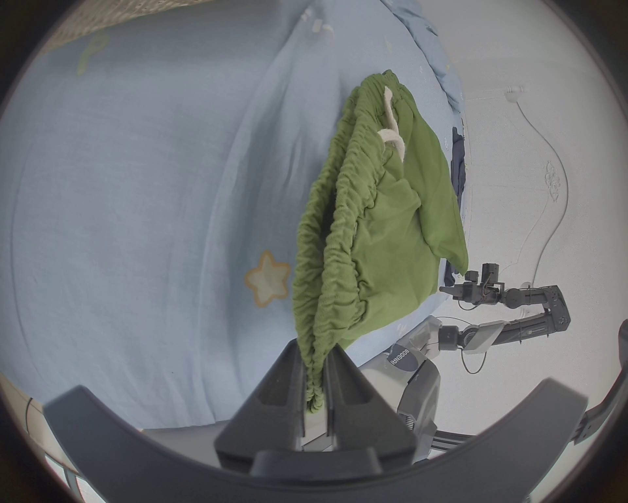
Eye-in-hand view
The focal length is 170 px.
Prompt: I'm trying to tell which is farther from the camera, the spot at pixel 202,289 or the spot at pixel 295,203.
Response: the spot at pixel 295,203

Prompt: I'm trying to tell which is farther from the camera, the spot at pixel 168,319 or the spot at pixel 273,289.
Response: the spot at pixel 273,289

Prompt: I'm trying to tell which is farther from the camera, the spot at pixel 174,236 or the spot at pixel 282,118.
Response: the spot at pixel 282,118

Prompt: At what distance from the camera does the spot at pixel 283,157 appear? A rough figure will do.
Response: about 10 cm

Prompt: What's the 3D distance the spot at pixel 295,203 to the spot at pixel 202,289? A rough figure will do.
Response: about 8 cm

